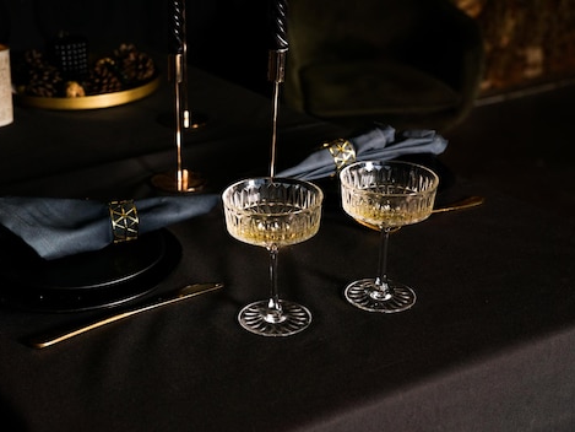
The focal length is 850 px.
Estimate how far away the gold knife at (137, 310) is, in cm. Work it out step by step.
Edge pixels: (30, 345), (215, 283)
Physical span across the view ≈ 19.6 cm
Span in the image = √((215 − 30)² + (345 − 283)²) = 195 px
Distance from the camera = focal length × physical span / span in the image = 850 × 19.6 / 195 = 85.4 cm
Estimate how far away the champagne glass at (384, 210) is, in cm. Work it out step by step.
Edge pixels: (388, 160), (388, 313)
Physical span across the view ≈ 15.6 cm
Span in the image = 313 − 160 = 153 px
Distance from the camera = focal length × physical span / span in the image = 850 × 15.6 / 153 = 86.7 cm
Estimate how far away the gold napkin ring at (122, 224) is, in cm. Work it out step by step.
Edge pixels: (124, 200), (124, 242)
Physical span across the view ≈ 4.6 cm
Span in the image = 242 − 200 = 42 px
Distance from the camera = focal length × physical span / span in the image = 850 × 4.6 / 42 = 93.1 cm
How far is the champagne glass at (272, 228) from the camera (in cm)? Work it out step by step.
Edge pixels: (272, 177), (272, 337)
Physical span across the view ≈ 15.6 cm
Span in the image = 337 − 177 = 160 px
Distance from the camera = focal length × physical span / span in the image = 850 × 15.6 / 160 = 82.9 cm
